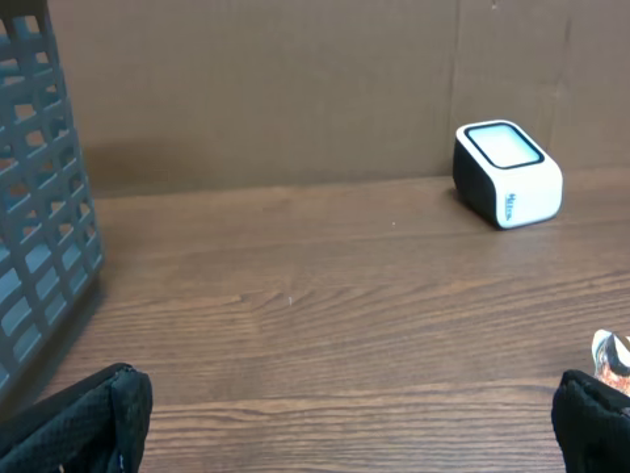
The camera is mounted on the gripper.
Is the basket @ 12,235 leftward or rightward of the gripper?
left
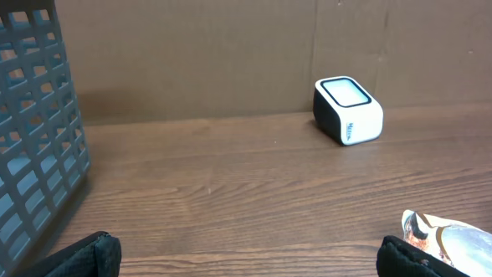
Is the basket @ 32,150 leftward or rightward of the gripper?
left
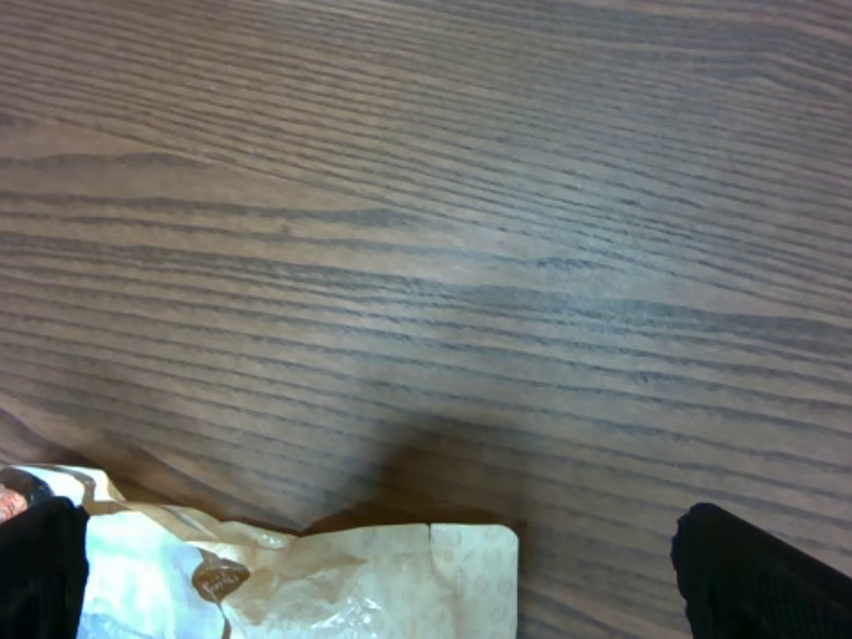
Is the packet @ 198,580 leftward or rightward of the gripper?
left
